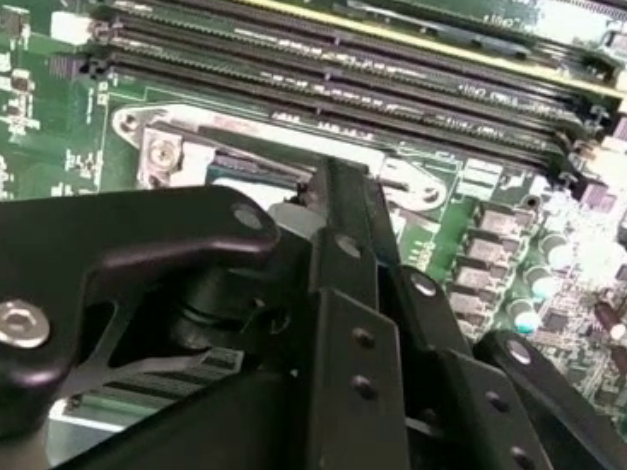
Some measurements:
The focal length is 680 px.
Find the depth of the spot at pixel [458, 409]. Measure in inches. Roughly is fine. ~4 inches
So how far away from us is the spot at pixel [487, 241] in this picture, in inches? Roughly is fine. ~8 inches
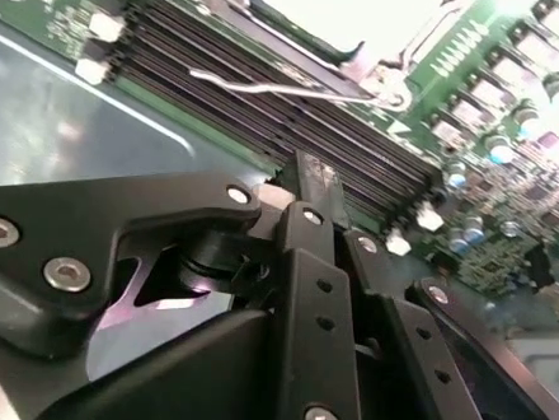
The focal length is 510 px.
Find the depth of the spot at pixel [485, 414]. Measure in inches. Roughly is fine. ~4 inches
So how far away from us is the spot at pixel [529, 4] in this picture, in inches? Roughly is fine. ~7 inches
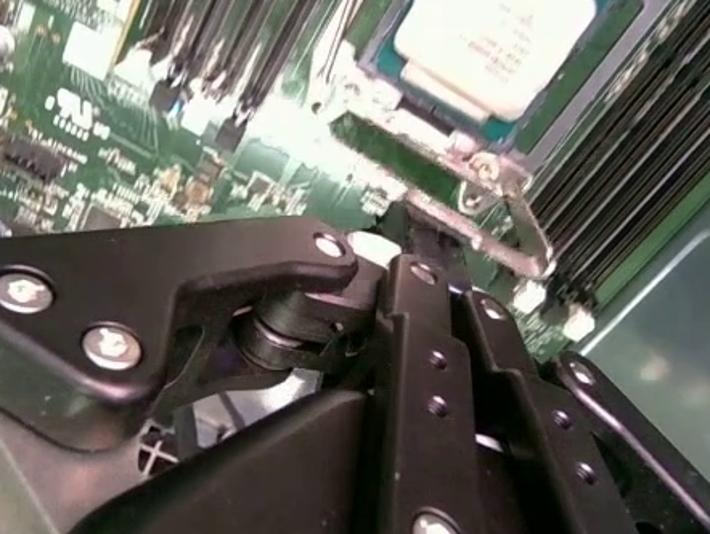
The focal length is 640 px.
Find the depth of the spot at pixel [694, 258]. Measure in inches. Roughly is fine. ~8 inches
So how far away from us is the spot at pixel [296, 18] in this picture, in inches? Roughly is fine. ~7 inches
